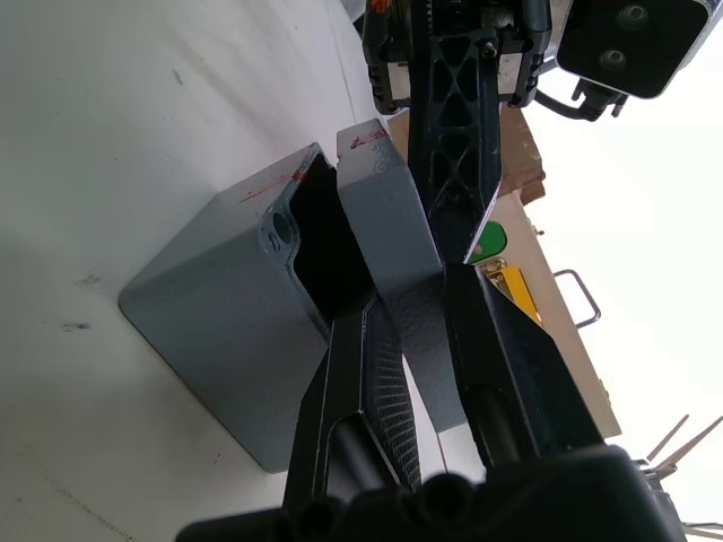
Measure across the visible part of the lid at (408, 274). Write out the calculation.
Physical size: about 1.5 cm
Opposite edges: (376, 287), (441, 261)
Apparent size = sqrt((441 - 376)^2 + (287 - 261)^2) = 70 px
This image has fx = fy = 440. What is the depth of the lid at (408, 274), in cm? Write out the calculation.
Depth = focal length * physical size / apparent size = 440 * 1.5 / 70 = 9.4 cm
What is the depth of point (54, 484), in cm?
7.9
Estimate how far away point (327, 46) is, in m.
0.414
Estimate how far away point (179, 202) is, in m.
0.136
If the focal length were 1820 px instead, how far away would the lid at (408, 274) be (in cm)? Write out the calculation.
Depth = focal length * physical size / apparent size = 1820 * 1.5 / 70 = 39.0 cm
